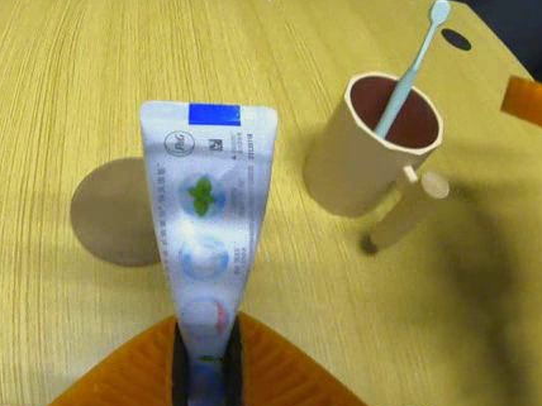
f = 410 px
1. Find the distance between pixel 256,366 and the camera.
4.4 inches
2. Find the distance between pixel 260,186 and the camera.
4.3 inches
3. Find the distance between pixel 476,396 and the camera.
10.2 inches
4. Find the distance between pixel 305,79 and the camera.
15.1 inches
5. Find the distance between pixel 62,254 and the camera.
9.5 inches
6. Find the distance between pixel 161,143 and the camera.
3.9 inches
